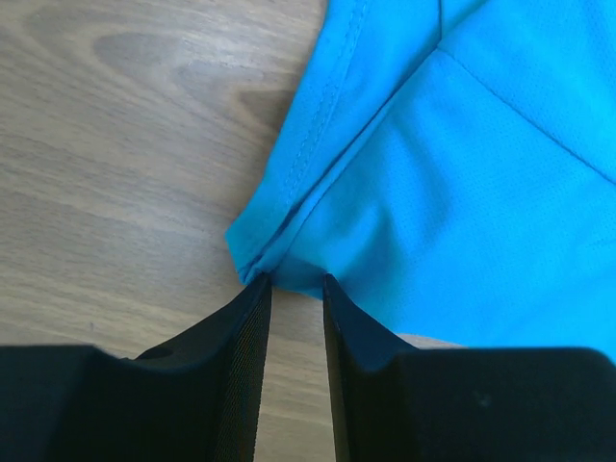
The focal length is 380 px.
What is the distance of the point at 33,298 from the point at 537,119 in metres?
0.21

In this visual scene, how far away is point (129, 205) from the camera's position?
0.464 feet

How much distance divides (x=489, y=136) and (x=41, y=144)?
16.0 centimetres

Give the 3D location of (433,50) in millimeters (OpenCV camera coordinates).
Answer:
(43, -65, 131)

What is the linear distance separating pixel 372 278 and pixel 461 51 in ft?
0.29

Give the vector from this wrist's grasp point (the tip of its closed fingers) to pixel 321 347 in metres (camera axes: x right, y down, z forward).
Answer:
(0.011, 0.032, 0.019)

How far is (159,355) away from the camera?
0.234 ft

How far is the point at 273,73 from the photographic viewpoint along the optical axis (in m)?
0.13

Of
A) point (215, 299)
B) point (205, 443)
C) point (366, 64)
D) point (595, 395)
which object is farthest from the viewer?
point (215, 299)

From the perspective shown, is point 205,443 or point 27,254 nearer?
point 205,443

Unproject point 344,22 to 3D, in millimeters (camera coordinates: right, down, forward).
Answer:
(11, -71, 124)

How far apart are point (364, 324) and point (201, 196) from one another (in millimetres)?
83

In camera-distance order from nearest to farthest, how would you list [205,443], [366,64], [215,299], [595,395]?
[595,395] → [205,443] → [366,64] → [215,299]

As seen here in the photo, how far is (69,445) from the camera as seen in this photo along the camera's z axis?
34 millimetres

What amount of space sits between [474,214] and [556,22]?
71 millimetres

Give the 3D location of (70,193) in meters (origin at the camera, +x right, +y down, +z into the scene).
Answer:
(-0.089, -0.015, 0.138)

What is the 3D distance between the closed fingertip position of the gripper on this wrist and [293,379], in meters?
0.05

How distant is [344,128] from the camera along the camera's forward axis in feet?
0.44

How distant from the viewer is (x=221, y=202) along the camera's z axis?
14.4 centimetres

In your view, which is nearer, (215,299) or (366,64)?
(366,64)

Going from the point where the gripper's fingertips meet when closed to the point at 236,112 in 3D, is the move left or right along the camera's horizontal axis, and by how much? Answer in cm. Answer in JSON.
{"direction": "left", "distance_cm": 2.0}

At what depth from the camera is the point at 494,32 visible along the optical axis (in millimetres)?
128

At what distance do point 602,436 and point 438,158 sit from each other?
117mm

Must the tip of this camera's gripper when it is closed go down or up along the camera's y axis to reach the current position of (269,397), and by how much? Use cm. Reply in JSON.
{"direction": "down", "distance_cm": 5.6}

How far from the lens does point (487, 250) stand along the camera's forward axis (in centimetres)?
14.5

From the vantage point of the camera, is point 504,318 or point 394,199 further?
point 504,318

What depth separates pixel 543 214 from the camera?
146 mm
